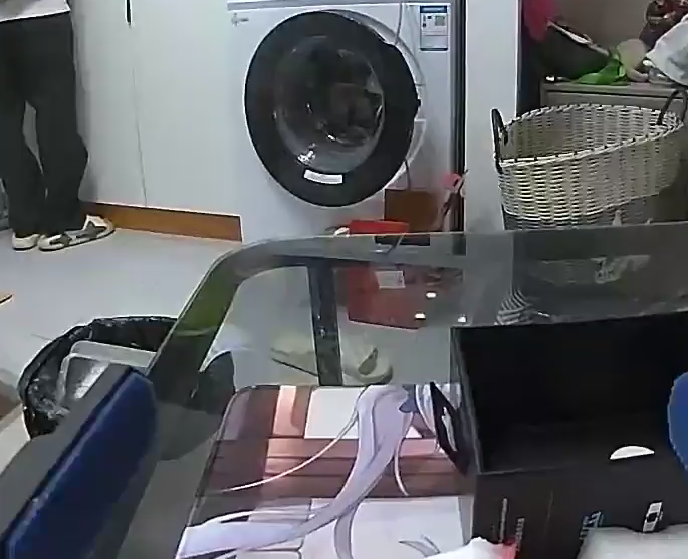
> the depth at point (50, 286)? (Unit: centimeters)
157.9 cm.
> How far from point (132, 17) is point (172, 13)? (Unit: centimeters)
15.7 cm.
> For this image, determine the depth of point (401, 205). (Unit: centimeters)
147.7 cm.
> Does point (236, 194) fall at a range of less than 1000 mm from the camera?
No.
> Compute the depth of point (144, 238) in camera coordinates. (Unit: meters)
1.904 m.
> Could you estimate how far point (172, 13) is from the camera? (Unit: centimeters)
161.2 cm.
